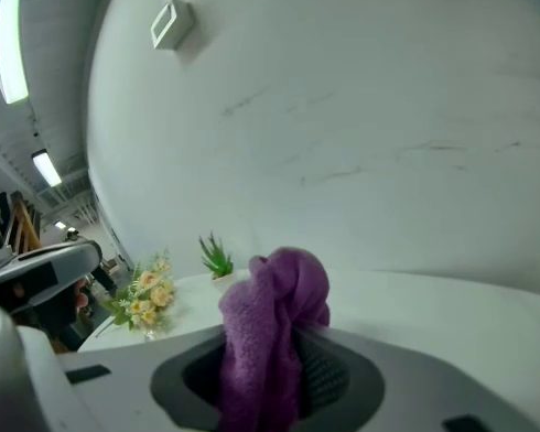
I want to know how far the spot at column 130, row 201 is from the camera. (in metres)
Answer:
It's about 0.85m away.
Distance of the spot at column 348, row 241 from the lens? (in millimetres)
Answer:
Around 247mm.
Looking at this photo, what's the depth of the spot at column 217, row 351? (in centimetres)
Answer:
Maybe 6cm.
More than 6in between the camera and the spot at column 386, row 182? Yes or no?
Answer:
Yes
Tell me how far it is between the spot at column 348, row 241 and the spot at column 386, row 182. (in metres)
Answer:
Roughly 0.11m.
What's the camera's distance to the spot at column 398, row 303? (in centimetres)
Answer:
Maybe 17cm.
